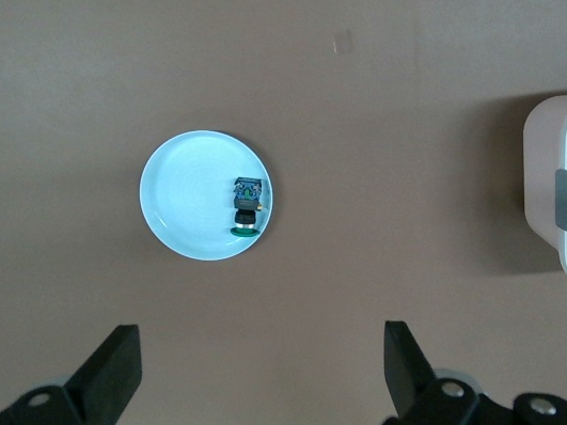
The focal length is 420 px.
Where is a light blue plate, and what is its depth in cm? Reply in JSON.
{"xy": [188, 178], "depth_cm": 57.7}
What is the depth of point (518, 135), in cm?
55.5
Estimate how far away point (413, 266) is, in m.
0.59
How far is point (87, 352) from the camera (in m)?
0.64
